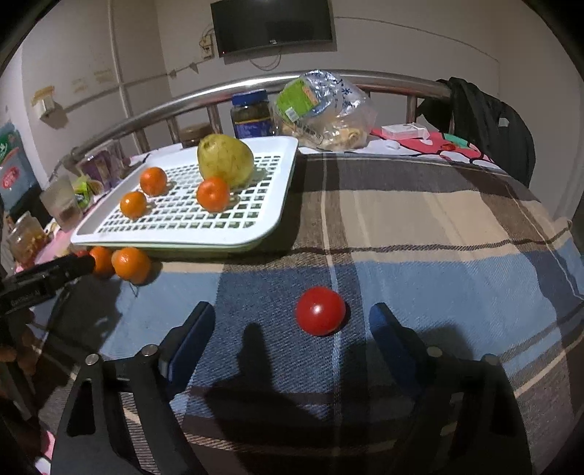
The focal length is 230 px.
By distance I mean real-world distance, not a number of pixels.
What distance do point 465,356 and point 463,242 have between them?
0.397 ft

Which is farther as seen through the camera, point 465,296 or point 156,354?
point 465,296

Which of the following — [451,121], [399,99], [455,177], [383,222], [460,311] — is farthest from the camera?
[399,99]

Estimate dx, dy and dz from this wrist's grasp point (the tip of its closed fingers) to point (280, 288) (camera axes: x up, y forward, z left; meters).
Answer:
(0.002, 0.041, 0.008)

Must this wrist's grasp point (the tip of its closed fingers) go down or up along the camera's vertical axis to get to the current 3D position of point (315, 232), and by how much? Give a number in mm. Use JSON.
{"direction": "up", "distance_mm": 47}

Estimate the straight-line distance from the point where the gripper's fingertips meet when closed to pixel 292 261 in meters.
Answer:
0.06

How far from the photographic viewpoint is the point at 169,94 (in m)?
1.28

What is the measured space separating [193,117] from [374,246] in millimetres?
1825

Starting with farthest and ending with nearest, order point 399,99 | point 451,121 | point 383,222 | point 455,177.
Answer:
1. point 399,99
2. point 451,121
3. point 455,177
4. point 383,222

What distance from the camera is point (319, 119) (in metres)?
0.34

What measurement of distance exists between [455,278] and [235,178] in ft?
0.82

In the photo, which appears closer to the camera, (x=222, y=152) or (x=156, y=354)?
(x=156, y=354)

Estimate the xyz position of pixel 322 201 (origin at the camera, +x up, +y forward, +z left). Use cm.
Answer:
(4.8, 24.9, -3.6)

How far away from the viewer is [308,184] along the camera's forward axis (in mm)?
281

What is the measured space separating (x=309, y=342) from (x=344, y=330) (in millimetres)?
25

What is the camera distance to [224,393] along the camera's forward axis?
0.11 m

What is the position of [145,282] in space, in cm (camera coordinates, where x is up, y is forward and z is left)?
(-3.8, 18.6, 14.2)

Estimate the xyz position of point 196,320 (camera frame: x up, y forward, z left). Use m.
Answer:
(-0.034, 0.089, 0.041)

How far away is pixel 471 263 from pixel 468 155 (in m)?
0.37

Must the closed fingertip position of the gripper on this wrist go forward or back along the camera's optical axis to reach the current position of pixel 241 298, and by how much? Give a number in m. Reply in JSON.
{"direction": "forward", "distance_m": 0.037}

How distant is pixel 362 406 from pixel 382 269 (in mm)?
106

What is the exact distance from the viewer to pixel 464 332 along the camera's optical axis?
117 mm

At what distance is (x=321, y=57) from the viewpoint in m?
1.09

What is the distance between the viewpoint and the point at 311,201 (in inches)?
9.89

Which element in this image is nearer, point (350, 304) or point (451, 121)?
point (350, 304)

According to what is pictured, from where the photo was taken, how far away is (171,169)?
36.9 centimetres

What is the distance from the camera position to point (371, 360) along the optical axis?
0.12m
